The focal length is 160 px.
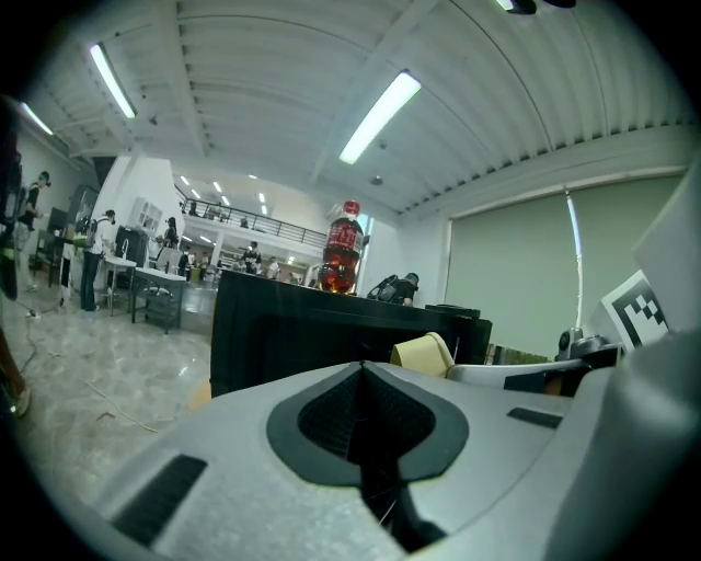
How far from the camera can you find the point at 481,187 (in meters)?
1.810

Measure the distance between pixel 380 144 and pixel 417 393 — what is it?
243.9cm

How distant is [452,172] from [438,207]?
2.159 ft

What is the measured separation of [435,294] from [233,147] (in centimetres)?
389.8

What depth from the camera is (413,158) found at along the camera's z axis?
184.2 cm

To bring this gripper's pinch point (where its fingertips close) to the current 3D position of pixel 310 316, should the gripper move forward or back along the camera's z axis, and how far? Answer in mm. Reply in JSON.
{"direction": "forward", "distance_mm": 43}

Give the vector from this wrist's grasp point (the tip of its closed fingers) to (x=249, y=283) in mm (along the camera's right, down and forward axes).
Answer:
(-98, -51, 17)

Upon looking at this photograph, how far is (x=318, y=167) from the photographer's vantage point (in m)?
2.093

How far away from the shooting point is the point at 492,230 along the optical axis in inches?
73.07

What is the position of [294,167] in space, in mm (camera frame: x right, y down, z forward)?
(-1012, -1876, 2333)

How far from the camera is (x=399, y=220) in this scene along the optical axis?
10.936 ft

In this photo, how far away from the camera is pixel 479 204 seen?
1.878 m

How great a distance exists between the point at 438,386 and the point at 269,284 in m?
0.141

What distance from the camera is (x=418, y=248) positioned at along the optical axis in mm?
2797

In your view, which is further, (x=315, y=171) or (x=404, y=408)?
(x=315, y=171)

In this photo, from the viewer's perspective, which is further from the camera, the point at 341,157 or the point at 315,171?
the point at 315,171

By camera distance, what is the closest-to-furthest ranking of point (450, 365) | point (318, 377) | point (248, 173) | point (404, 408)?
1. point (404, 408)
2. point (318, 377)
3. point (450, 365)
4. point (248, 173)

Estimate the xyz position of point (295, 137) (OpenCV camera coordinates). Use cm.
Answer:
(-79.3, -188.8, 171.2)

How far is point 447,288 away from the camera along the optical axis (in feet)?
7.809

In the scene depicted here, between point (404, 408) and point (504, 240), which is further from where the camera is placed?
point (504, 240)

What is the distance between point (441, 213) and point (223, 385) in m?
3.044

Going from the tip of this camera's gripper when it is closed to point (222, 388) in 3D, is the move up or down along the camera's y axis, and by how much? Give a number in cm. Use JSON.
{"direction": "down", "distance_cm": 4.8}

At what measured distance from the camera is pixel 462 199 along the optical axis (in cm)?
210.6

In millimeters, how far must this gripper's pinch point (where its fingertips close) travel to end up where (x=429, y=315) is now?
147

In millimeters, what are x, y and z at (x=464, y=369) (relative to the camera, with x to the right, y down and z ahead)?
(89, 73, 111)

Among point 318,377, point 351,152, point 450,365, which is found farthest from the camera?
point 351,152

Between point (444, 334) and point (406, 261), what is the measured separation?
2907 millimetres
